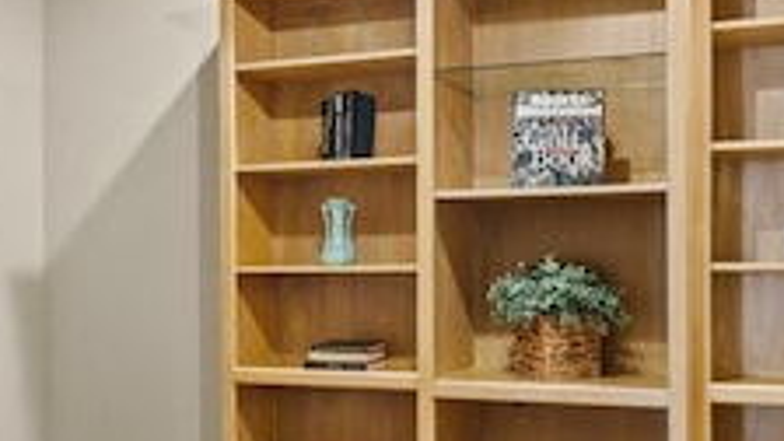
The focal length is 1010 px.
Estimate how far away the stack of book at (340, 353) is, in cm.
355.9
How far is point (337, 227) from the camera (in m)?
3.580
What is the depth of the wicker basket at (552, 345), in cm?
313.5
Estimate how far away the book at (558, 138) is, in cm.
315.0
